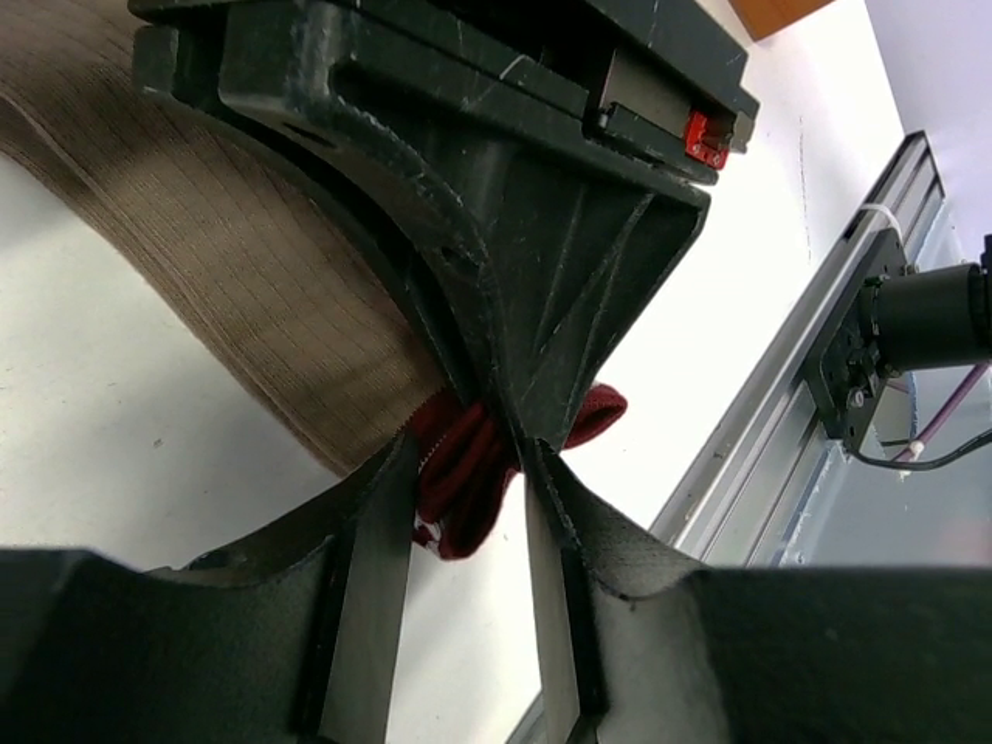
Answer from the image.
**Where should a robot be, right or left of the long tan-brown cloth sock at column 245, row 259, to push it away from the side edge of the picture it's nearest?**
Left.

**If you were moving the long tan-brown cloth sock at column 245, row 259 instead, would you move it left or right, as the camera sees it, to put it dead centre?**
Right.

